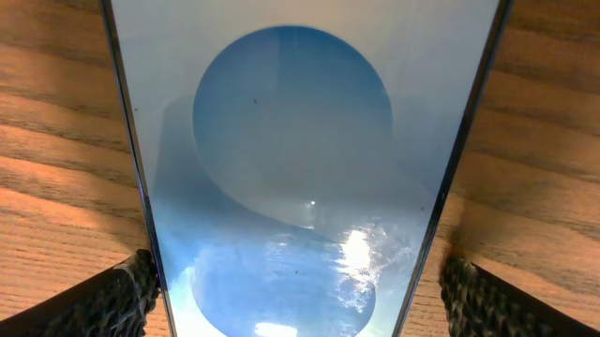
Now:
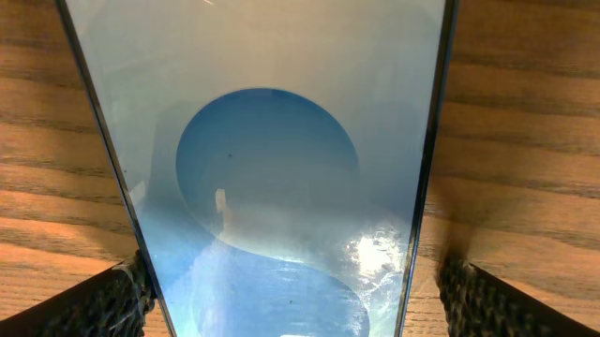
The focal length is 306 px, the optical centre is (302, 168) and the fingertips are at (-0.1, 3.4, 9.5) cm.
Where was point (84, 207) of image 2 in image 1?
[83, 150]
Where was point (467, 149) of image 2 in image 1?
[501, 124]
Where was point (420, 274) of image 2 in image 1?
[431, 256]
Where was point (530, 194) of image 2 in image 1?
[557, 179]
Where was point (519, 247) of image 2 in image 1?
[537, 236]
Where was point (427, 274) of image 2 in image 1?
[437, 257]
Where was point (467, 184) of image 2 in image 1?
[495, 163]
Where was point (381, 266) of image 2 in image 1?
[397, 240]
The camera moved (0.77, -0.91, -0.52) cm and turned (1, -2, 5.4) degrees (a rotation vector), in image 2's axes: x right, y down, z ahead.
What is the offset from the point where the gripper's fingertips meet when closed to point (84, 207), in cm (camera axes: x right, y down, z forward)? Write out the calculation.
In image 1: (83, 150)
Lens distortion: small
Without the rotation = (83, 150) rotated by (-1, 2, -5.4) degrees = (98, 175)
Disparity in y = 175 − 207 = -32 px
Pixels from centre = 175 − 168 = 7 px
Depth = (focal length × move down − pixels from centre × move ahead) / disparity = (306 × (-0.91) − 7 × (-0.52)) / (-32) = (-278.46 − (-3.64)) / (-32) = -274.82 / (-32) = 8.6 cm
Right of the camera = (x − centre x) × depth / focal length = (84 − 302) × 8.6 / 306 = -6.1 cm
Down from the camera = (y − centre y) × depth / focal length = (207 − 168) × 8.6 / 306 = 1.1 cm
Offset = (right, down, depth) − fingertips = (-6.1, 1.1, 8.6) − (-0.1, 3.4, 9.5) = (-6.0, -2.3, -0.9) cm
Between the fingers? no
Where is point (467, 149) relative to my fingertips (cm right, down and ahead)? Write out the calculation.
In image 1: (501, 124)
Lens distortion: small
Without the rotation = (501, 124) rotated by (-1, 2, -5.4) degrees = (511, 109)
Disparity in x = 511 − 467 = 44 px
Pixels from centre = 511 − 302 = 209 px
Depth = (focal length × move right − pixels from centre × move ahead) / disparity = (306 × 0.77 − 209 × (-0.52)) / 44 = (235.62 − (-108.68)) / 44 = 344.3 / 44 = 7.8 cm
Right of the camera = (x − centre x) × depth / focal length = (467 − 302) × 7.8 / 306 = 4.2 cm
Down from the camera = (y − centre y) × depth / focal length = (149 − 168) × 7.8 / 306 = -0.5 cm
Offset = (right, down, depth) − fingertips = (4.2, -0.5, 7.8) − (-0.1, 3.4, 9.5) = (4.3, -3.9, -1.7) cm
Between the fingers? no
